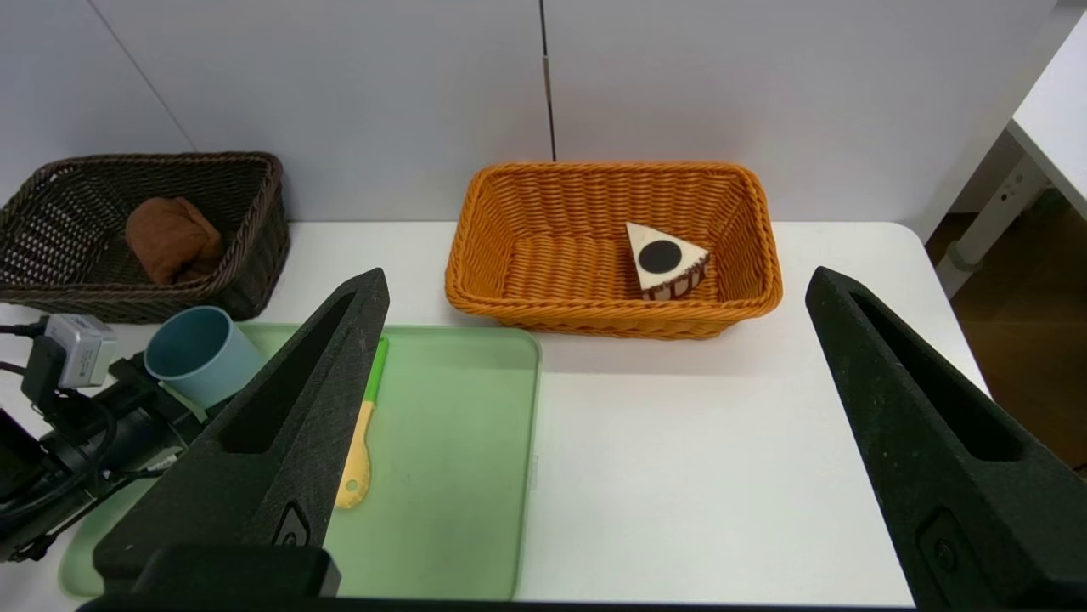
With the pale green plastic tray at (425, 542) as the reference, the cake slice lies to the right in the picture.
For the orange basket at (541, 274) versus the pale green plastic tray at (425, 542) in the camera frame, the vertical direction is up.
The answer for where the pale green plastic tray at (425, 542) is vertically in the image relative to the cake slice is down.
